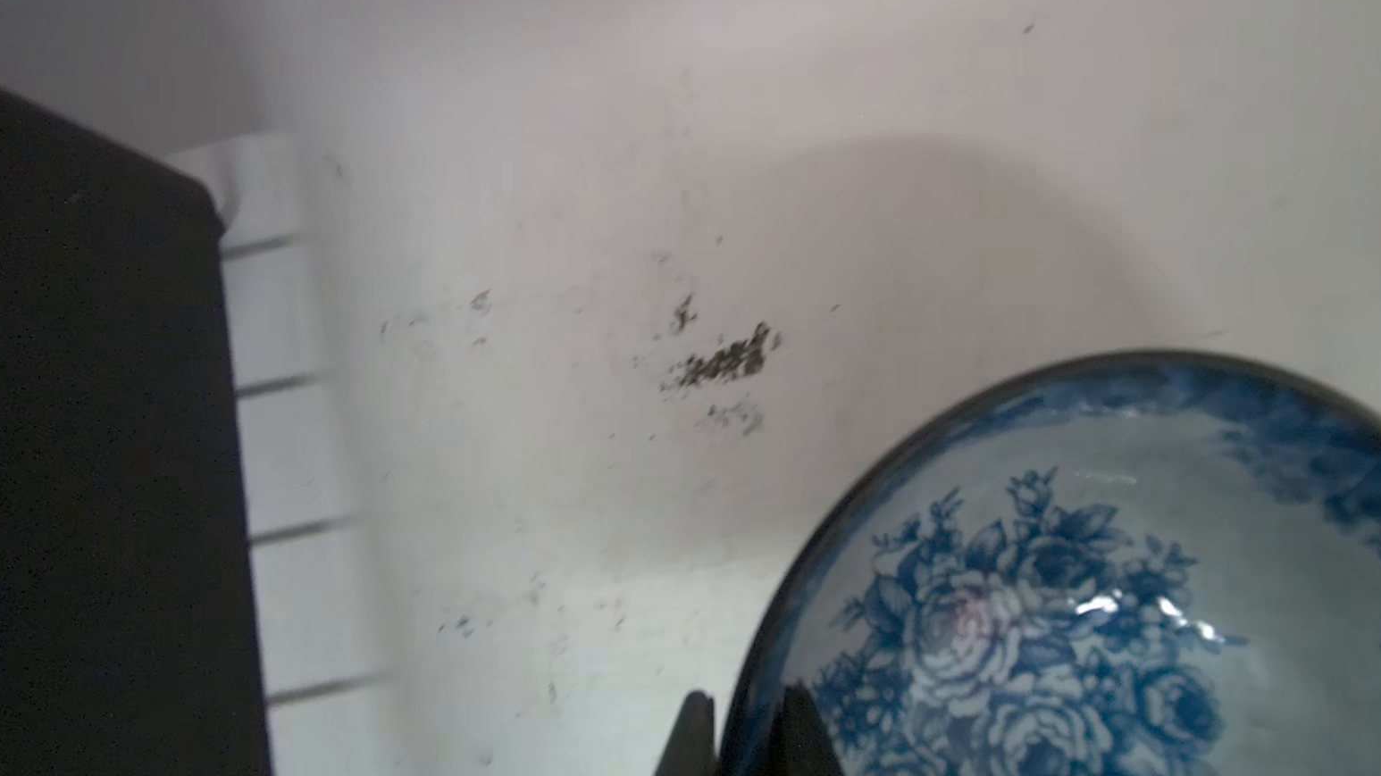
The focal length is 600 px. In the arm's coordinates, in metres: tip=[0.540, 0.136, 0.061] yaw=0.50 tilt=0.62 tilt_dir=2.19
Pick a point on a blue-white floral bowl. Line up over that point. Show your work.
Blue-white floral bowl: pixel (1170, 645)
Going straight down, the gripper lands at: (740, 718)
Error right in the image ≈ 0.077 m
Error up in the image ≈ 0.006 m
Image right, in the arm's axes = (cos(yaw), sin(yaw)) = (cos(0.50), sin(0.50)) = (0.878, 0.479)
Image up, in the arm's axes = (-sin(yaw), cos(yaw)) = (-0.479, 0.878)
Move = error right × image right + error up × image up = 0.077 × (0.878, 0.479) + 0.006 × (-0.479, 0.878) = (0.065, 0.042) m
Goal = tip + move = (0.540, 0.136) + (0.065, 0.042) = (0.605, 0.178) m
Distance to move = √(0.065² + 0.042²) = 0.077 m
Lined up before the move (within 0.02 m)? 0.077 ≥ 0.02, so no
